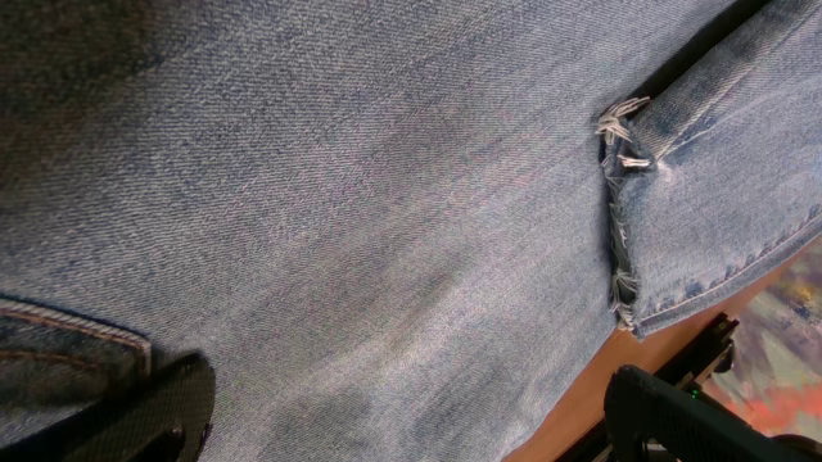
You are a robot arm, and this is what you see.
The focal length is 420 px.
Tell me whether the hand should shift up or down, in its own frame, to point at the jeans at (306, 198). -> You'd move up.
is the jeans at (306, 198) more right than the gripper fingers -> No
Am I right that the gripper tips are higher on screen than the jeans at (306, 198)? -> No.
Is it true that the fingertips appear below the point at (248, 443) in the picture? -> No.
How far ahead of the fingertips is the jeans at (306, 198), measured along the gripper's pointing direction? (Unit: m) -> Roughly 0.017 m ahead of the tips.
